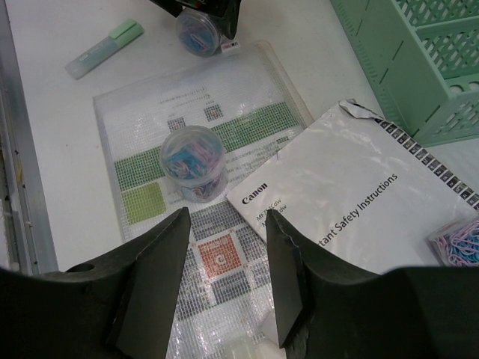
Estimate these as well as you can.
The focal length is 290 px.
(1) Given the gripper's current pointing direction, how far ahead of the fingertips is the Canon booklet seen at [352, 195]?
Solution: 89 millimeters
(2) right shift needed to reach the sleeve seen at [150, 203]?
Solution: no
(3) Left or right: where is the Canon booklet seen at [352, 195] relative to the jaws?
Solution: right
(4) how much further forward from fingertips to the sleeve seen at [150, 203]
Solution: 95 millimeters
